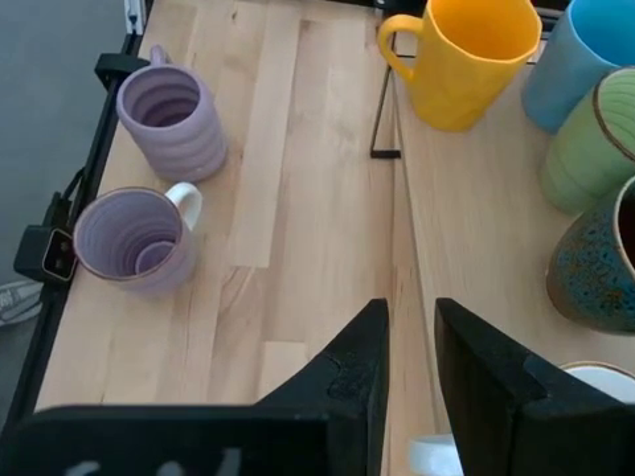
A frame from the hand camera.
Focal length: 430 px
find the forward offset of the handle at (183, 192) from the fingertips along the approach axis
29.2 centimetres
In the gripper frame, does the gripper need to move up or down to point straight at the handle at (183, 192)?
down
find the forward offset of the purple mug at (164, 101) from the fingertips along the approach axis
37.3 centimetres
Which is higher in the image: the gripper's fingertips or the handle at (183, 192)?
the handle at (183, 192)
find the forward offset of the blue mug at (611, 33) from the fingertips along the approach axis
30.2 centimetres
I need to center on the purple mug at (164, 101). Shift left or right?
left
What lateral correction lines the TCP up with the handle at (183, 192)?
left: 18.9 centimetres
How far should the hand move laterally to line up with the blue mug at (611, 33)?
right: 19.0 centimetres
